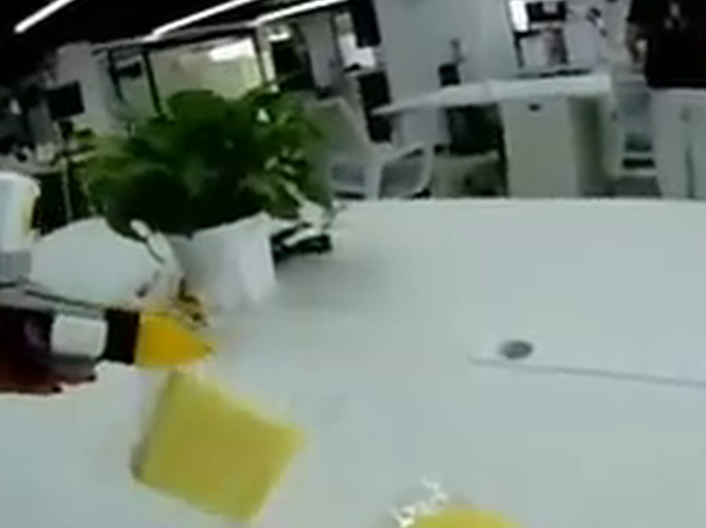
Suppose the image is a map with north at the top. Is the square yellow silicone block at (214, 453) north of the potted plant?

no

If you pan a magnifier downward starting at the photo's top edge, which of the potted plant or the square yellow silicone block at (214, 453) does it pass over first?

the potted plant

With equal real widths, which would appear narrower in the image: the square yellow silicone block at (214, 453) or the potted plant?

the potted plant

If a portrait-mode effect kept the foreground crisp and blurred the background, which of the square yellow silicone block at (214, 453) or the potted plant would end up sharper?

the square yellow silicone block

